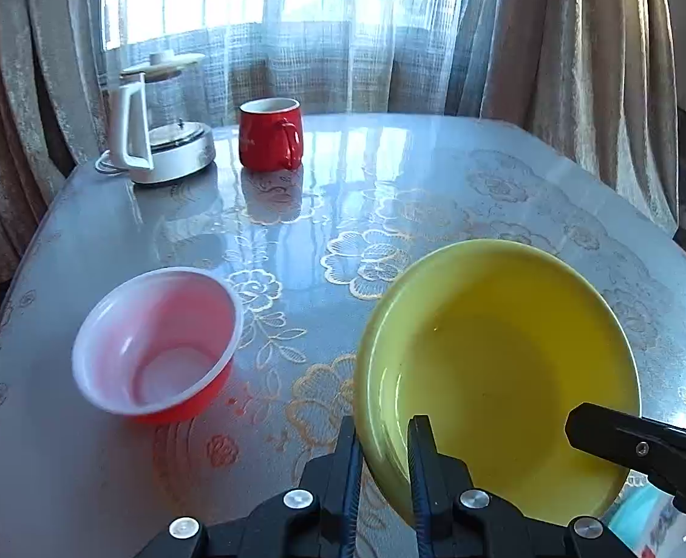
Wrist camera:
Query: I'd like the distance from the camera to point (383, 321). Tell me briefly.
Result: I'd estimate 0.123 meters.
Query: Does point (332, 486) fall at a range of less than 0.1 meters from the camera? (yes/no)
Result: yes
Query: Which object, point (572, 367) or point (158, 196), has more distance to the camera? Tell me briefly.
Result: It's point (158, 196).
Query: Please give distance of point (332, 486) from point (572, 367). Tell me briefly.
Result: approx 0.120 meters
